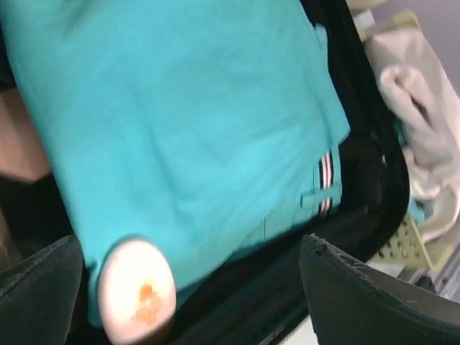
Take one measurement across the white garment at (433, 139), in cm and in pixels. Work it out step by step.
Actual size: about 24.5 cm
Edge pixels: (400, 28), (457, 217)
Apparent size = sqrt((457 - 400)^2 + (217 - 28)^2) = 197 px
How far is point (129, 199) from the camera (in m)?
0.27
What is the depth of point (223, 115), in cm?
32.7
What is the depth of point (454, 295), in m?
0.64
